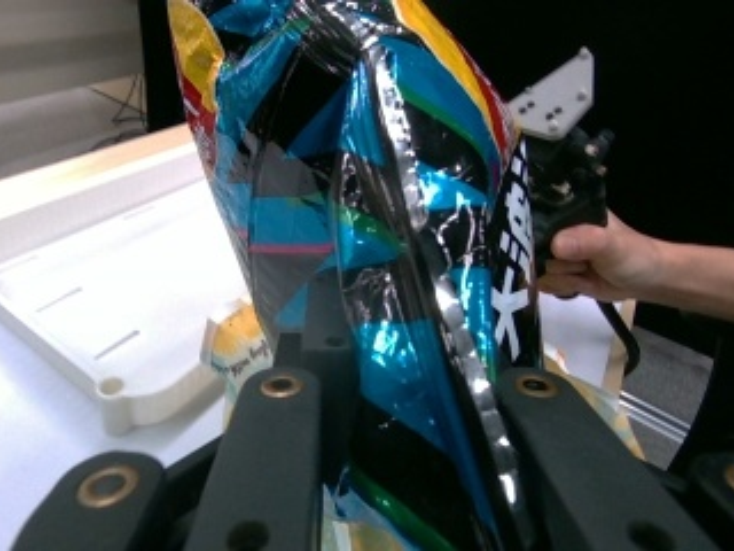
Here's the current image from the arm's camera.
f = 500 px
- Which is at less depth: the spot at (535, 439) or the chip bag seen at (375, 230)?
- The spot at (535, 439) is nearer.
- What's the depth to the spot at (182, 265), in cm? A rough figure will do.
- It's about 41cm away.
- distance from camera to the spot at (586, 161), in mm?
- It's about 305mm away.
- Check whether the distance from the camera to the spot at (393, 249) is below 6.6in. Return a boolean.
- true
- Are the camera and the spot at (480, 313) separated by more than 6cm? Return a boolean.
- true
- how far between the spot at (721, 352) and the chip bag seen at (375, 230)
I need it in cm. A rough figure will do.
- Roughly 54cm in a straight line.
